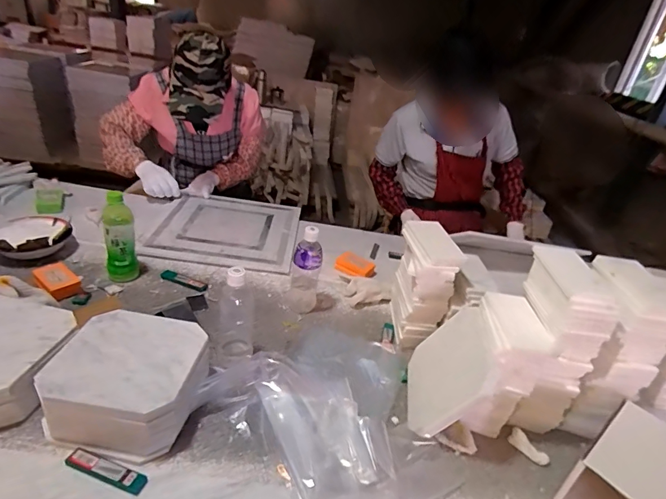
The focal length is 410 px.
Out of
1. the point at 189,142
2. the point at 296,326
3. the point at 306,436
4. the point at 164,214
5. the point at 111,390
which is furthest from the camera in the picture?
the point at 189,142

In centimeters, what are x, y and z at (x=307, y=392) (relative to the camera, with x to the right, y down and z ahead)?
(-4.6, 25.5, 73.8)

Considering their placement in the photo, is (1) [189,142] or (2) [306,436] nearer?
(2) [306,436]

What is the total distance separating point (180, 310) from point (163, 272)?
16.4 cm

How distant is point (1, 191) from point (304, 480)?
124.5 cm

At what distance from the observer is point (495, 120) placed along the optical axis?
1360mm

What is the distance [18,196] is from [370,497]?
3.889 feet

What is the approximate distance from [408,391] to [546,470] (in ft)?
0.841

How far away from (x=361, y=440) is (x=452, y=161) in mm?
1046

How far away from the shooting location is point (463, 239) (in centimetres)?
123.1

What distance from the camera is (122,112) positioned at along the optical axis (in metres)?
1.384

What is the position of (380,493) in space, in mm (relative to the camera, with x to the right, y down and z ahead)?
(69, 354, 600)

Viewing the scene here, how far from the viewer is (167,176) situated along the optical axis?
1348 millimetres

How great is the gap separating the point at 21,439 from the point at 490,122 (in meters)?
1.408

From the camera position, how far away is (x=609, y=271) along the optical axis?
0.726 meters

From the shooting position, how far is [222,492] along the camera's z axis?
579 millimetres

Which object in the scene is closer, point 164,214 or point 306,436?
point 306,436

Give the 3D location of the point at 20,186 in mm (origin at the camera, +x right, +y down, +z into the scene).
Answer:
(-952, -191, 1261)

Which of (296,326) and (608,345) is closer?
(608,345)

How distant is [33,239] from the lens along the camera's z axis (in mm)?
951

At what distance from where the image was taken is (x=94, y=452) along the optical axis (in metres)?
0.598

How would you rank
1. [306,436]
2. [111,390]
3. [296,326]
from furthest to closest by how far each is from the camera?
[296,326] → [306,436] → [111,390]

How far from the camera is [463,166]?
1.432 meters
